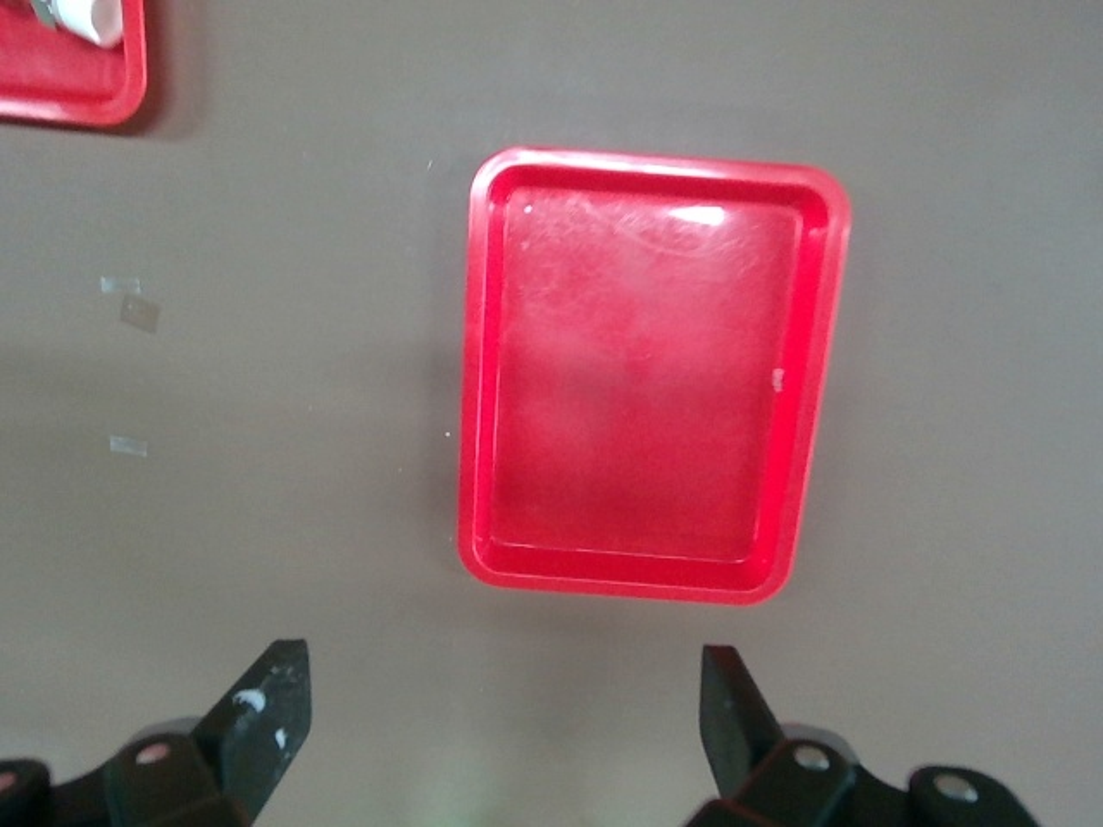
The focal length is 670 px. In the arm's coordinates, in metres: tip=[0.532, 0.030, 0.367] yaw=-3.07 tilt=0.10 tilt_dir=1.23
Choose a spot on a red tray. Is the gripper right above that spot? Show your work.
Red tray: at (652, 297)
Where the gripper would land: (556, 393)
Offset right in the picture ≈ 0.072 m
Offset up in the picture ≈ 0.074 m
Picture right, in the arm's axes = (cos(yaw), sin(yaw)) = (cos(-3.07), sin(-3.07)) = (-0.997, -0.072)
Picture up, in the arm's axes = (-sin(yaw), cos(yaw)) = (0.072, -0.997)
Move = offset right * picture right + offset up * picture up = 0.072 * (-0.997, -0.072) + 0.074 * (0.072, -0.997) = (-0.066, -0.079) m
New position = tip + move = (0.532, 0.030) + (-0.066, -0.079) = (0.466, -0.049) m
Distance to move = sqrt((-0.066)^2 + (-0.079)^2) = 0.103 m
Lined up (within 0.02 m)? 0.103 >= 0.02, so no
